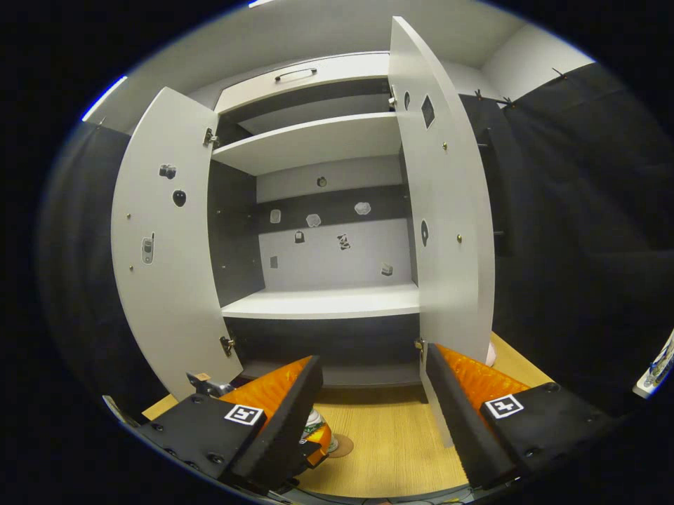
<question>Taking 20 centimetres as the threshold, is pixel <189, 203> beyond it from the camera?
A) No B) Yes</question>
<answer>B</answer>
<question>Taking 80 centimetres as the threshold, is pixel <426, 299> beyond it from the camera?
A) Yes B) No</question>
<answer>B</answer>
<question>Taking 30 centimetres as the threshold, is pixel <180, 303> beyond it from the camera?
A) No B) Yes</question>
<answer>B</answer>
